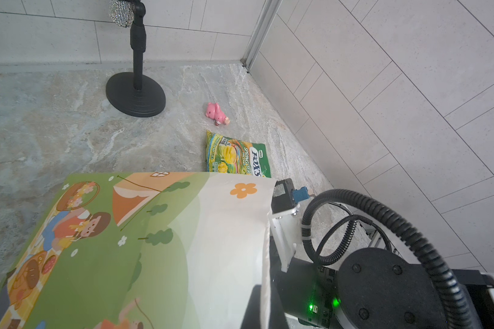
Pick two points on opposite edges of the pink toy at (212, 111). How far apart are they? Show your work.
Physical size ≈ 5.8 cm
Opposite edges: (208, 104), (221, 123)
Size in pixels = √((221 - 208)² + (123 - 104)²) = 23 px
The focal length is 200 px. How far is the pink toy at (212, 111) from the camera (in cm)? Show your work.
Depth = focal length × physical size / size in pixels = 200 × 5.8 / 23 = 50.4 cm
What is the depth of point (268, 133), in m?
0.623
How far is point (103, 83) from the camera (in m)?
0.437
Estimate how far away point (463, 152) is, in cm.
46.4
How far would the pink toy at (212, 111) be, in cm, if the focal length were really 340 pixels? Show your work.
Depth = focal length × physical size / size in pixels = 340 × 5.8 / 23 = 85.7 cm
